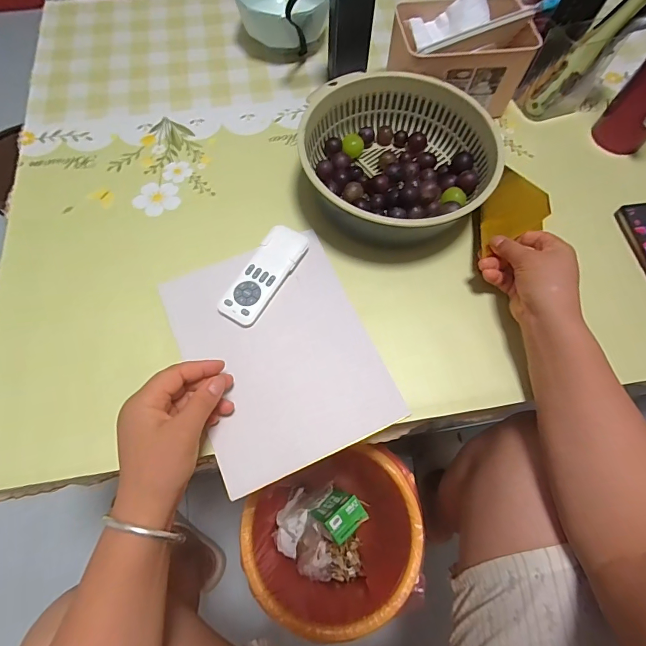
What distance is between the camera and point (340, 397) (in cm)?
39.6

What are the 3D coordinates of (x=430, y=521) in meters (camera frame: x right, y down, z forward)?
(0.203, 0.373, 0.724)

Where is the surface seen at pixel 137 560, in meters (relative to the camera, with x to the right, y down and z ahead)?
(-0.137, 0.176, 0.286)

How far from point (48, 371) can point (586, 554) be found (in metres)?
0.534

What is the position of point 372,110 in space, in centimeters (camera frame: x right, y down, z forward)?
(6.5, -28.2, 51.1)

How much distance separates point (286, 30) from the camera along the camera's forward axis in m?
0.552

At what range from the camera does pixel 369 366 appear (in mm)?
401

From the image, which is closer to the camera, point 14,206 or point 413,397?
point 413,397

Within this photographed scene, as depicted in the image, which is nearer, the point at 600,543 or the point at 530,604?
the point at 600,543

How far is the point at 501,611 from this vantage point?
37.3cm

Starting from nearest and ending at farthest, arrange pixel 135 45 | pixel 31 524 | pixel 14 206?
pixel 14 206 → pixel 135 45 → pixel 31 524

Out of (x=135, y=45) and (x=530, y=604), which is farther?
(x=135, y=45)

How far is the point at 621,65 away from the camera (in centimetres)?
61.0

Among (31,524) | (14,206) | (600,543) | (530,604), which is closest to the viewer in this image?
(600,543)

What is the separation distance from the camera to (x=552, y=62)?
49.9 centimetres

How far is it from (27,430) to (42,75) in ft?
1.738

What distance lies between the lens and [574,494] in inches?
13.05

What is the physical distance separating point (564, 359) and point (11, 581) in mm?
1466

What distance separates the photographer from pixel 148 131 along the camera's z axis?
53.9cm

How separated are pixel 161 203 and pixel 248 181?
114 millimetres

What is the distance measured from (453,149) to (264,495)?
54.9 cm

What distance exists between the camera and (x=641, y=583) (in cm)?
27.5

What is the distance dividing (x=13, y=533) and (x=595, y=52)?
1.622 meters
